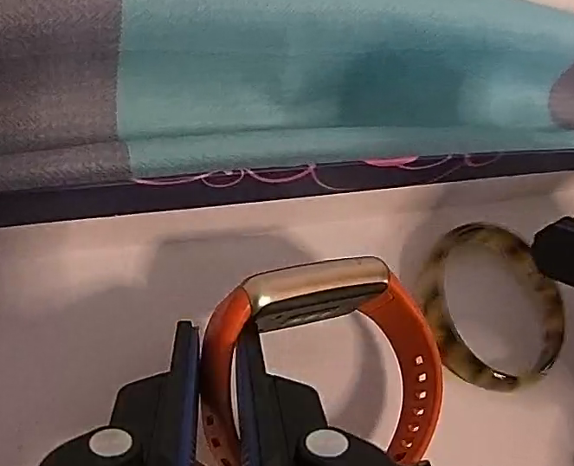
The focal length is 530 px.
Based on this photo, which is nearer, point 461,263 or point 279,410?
point 279,410

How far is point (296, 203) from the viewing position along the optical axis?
0.521 feet

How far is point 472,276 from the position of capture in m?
0.18

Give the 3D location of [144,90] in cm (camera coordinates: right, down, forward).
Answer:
(-5.5, -5.5, 19.5)

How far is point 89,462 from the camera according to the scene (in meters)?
0.07

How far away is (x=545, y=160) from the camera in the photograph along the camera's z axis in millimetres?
197

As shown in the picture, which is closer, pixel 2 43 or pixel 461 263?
pixel 2 43

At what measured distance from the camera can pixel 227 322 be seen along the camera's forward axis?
0.11 m

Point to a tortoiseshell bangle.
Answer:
(546, 342)

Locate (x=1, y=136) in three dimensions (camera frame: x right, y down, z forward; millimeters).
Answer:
(-111, -38, 185)

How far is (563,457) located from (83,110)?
0.22 meters

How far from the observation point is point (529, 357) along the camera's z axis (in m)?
0.17

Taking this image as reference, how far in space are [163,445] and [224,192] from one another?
82 millimetres

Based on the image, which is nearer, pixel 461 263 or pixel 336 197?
pixel 336 197

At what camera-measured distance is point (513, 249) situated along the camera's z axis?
193mm

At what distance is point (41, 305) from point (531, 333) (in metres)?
0.17

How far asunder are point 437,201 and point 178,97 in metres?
0.11

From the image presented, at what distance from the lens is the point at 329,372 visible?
15.2 centimetres
